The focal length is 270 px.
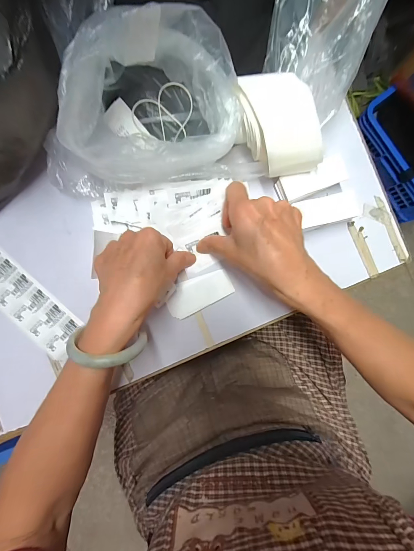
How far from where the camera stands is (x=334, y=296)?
261mm

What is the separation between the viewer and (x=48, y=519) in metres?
0.22

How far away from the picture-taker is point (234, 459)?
28.1cm

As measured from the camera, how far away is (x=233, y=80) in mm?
266

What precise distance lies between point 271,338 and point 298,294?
164 millimetres

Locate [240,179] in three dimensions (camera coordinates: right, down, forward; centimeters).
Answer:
(4.0, -11.7, 33.3)

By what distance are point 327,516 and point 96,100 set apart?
0.37m

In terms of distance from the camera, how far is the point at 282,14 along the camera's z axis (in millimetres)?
286

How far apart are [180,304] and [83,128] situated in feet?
0.66

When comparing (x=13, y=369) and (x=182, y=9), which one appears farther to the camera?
(x=13, y=369)

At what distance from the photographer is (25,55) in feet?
0.65

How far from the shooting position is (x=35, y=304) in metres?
0.32

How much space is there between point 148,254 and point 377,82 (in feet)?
4.17

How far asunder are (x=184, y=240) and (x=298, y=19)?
0.871ft

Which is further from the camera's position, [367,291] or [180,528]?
[367,291]

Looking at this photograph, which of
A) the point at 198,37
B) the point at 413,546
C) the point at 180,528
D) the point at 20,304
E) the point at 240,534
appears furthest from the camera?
the point at 20,304

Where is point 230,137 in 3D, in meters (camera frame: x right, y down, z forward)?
(0.024, -0.141, 0.281)

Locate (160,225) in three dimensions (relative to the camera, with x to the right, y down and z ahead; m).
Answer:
(-0.054, -0.058, 0.316)

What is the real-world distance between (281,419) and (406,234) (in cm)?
108.4

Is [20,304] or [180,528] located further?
[20,304]

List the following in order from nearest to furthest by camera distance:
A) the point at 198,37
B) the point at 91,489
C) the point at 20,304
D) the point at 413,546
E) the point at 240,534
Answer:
1. the point at 413,546
2. the point at 240,534
3. the point at 198,37
4. the point at 20,304
5. the point at 91,489

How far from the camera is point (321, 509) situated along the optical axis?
0.20 m

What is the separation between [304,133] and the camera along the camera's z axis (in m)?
0.28
